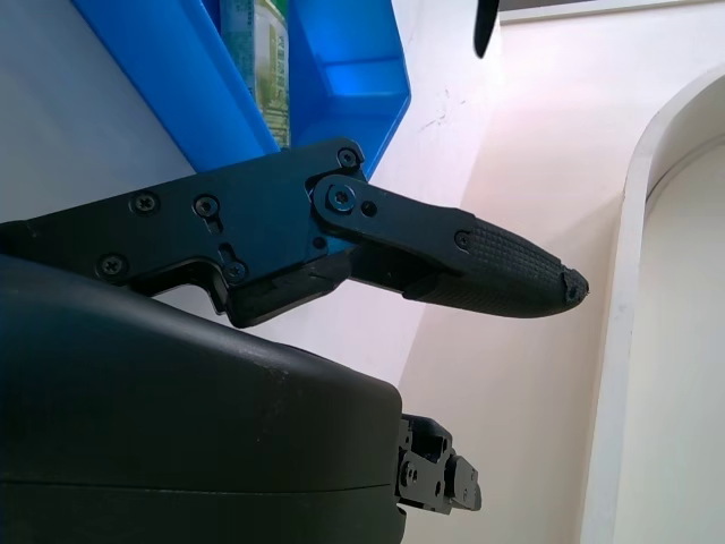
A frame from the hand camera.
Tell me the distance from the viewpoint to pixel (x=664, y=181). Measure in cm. 96.6
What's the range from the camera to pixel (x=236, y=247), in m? 0.082
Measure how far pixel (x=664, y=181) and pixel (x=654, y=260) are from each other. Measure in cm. 19.0
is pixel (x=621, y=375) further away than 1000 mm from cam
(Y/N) N
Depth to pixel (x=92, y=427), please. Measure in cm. 5.2
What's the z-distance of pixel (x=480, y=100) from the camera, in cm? 79.2
